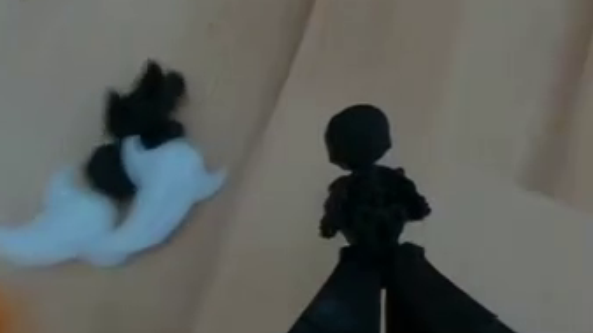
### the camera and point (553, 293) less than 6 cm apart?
no

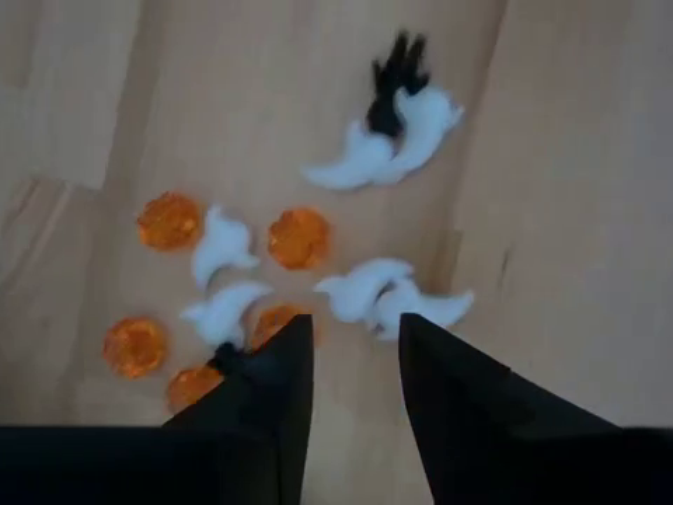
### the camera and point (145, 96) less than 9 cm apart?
no

